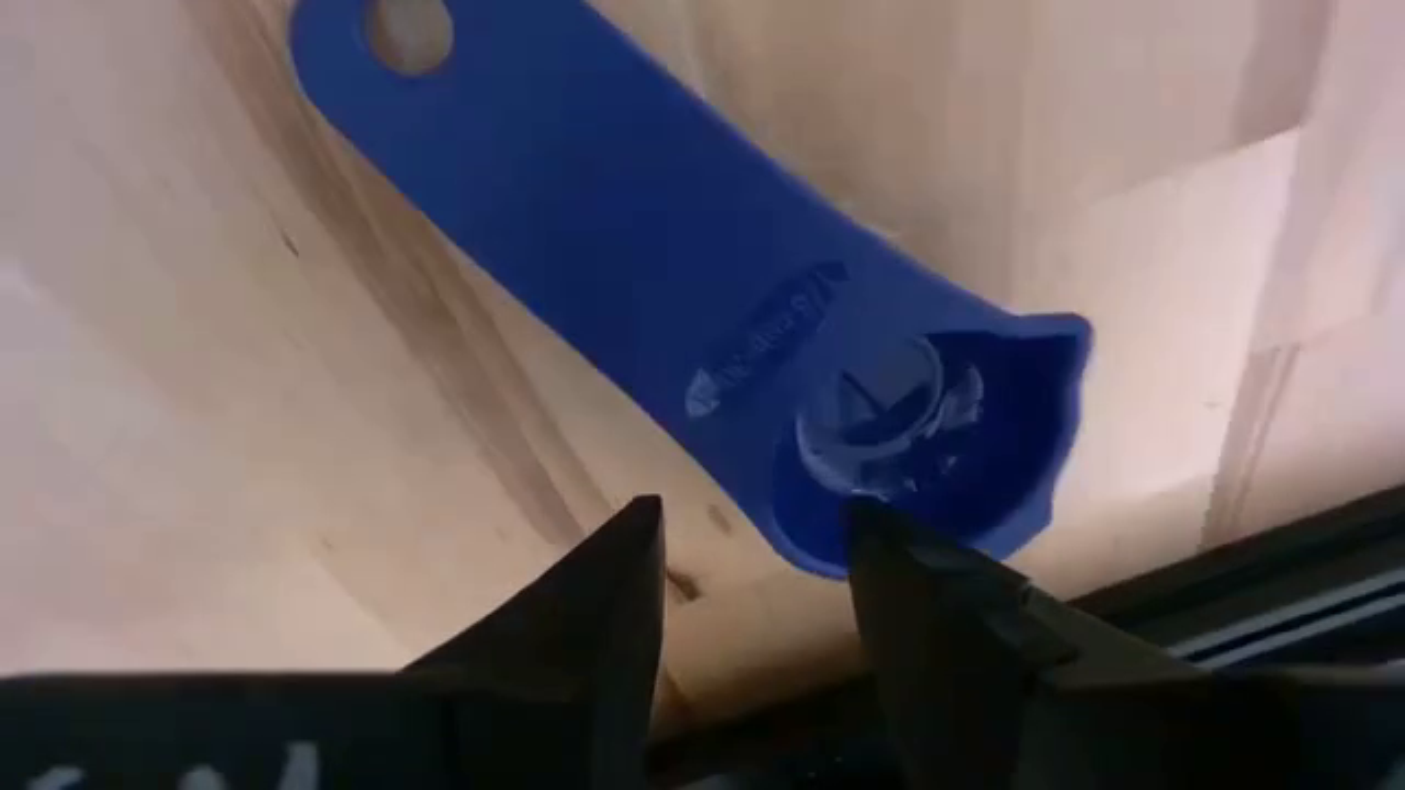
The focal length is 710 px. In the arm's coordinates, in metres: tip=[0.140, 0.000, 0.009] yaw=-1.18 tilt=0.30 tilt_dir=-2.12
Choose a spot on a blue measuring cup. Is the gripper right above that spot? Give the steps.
Blue measuring cup: pixel (725, 264)
Where the gripper would land: (762, 515)
Gap right in the picture ~ -0.006 m
Gap up in the picture ~ 0.039 m
Picture right, in the arm's axes = (cos(yaw), sin(yaw)) = (cos(-1.18), sin(-1.18)) = (0.381, -0.925)
Picture up, in the arm's axes = (-sin(yaw), cos(yaw)) = (0.925, 0.381)
Move = gap right * picture right + gap up * picture up = -0.006 * (0.381, -0.925) + 0.039 * (0.925, 0.381) = (0.034, 0.020) m
Target = tip + move = (0.140, 0.000) + (0.034, 0.020) = (0.174, 0.020) m
Length of the move = sqrt(0.034**2 + 0.020**2) = 0.039 m
Lined up (within 0.02 m)? 0.039 >= 0.02, so no
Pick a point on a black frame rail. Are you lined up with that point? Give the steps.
Black frame rail: pixel (1296, 580)
Where the gripper would land: (762, 515)
Gap right in the picture ~ 0.157 m
Gap up in the picture ~ -0.069 m
Picture right, in the arm's axes = (cos(yaw), sin(yaw)) = (cos(-1.18), sin(-1.18)) = (0.381, -0.925)
Picture up, in the arm's axes = (-sin(yaw), cos(yaw)) = (0.925, 0.381)
Move = gap right * picture right + gap up * picture up = 0.157 * (0.381, -0.925) + (-0.069) * (0.925, 0.381) = (-0.004, -0.172) m
Target = tip + move = (0.140, 0.000) + (-0.004, -0.172) = (0.136, -0.172) m
Length of the move = sqrt((-0.004)**2 + (-0.172)**2) = 0.172 m
Lined up (within 0.02 m)? 0.172 >= 0.02, so no
